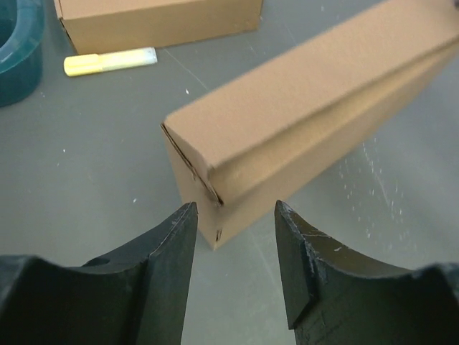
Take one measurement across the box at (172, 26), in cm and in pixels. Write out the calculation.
Actual size ≈ 26.0 cm
Opposite edges: (64, 26), (257, 26)
Apparent size = 257 − 64 = 193 px
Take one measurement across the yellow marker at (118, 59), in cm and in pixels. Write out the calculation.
Actual size ≈ 11.8 cm
Opposite edges: (63, 67), (156, 54)
Apparent size = √((156 − 63)² + (67 − 54)²) = 94 px
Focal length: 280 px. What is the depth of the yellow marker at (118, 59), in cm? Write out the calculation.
Distance from the camera = focal length × actual size ÷ apparent size = 280 × 11.8 ÷ 94 = 35.1 cm
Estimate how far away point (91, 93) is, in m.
0.36
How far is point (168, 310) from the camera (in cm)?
8.9
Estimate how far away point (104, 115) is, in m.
0.35
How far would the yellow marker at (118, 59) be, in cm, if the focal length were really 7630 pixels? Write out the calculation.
Distance from the camera = focal length × actual size ÷ apparent size = 7630 × 11.8 ÷ 94 = 957.8 cm
